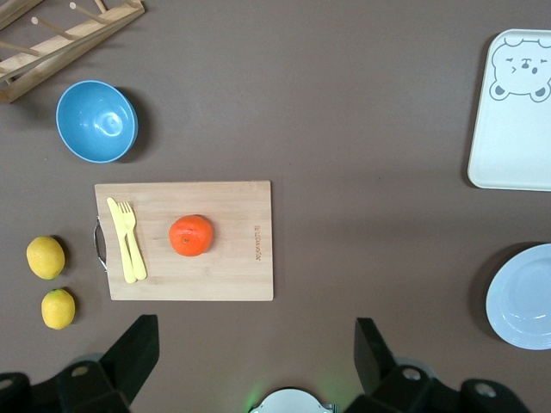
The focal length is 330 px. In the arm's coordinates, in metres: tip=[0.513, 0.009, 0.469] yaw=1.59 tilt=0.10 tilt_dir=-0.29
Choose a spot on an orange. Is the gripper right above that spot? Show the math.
Orange: pixel (190, 234)
Going straight down, the gripper lands at: (280, 196)
Error right in the picture ~ -0.156 m
Error up in the picture ~ -0.053 m
Picture right, in the arm's axes = (cos(yaw), sin(yaw)) = (cos(1.59), sin(1.59)) = (-0.019, 1.000)
Picture up, in the arm's axes = (-sin(yaw), cos(yaw)) = (-1.000, -0.019)
Move = error right * picture right + error up * picture up = -0.156 * (-0.019, 1.000) + (-0.053) * (-1.000, -0.019) = (0.056, -0.155) m
Target = tip + move = (0.513, 0.009) + (0.056, -0.155) = (0.569, -0.146) m
Distance to move = sqrt(0.056**2 + (-0.155)**2) = 0.165 m
Lined up (within 0.02 m)? 0.165 >= 0.02, so no
